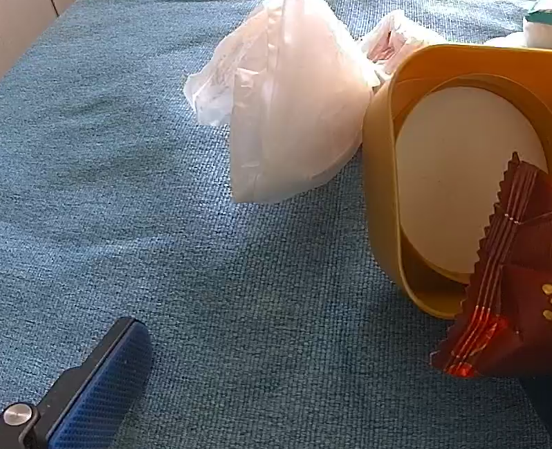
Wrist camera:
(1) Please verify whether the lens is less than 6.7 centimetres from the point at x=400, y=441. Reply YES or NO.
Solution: NO
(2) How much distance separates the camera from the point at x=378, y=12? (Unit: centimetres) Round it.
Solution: 20 centimetres
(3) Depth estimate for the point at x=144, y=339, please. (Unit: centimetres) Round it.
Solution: 11 centimetres
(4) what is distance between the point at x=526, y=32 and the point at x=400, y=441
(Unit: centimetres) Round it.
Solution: 15 centimetres
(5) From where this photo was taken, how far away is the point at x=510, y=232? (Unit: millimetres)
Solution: 67 millimetres
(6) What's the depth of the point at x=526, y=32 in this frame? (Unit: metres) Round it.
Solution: 0.13 metres
